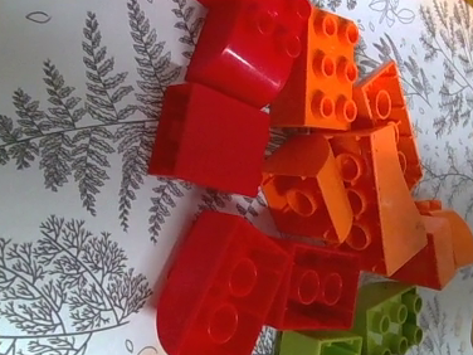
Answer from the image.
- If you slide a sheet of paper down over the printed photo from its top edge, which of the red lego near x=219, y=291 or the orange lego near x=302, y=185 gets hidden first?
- the orange lego
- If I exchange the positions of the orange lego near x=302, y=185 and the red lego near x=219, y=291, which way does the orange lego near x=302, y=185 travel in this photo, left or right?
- left
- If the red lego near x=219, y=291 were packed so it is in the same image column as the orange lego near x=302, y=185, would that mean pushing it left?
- no
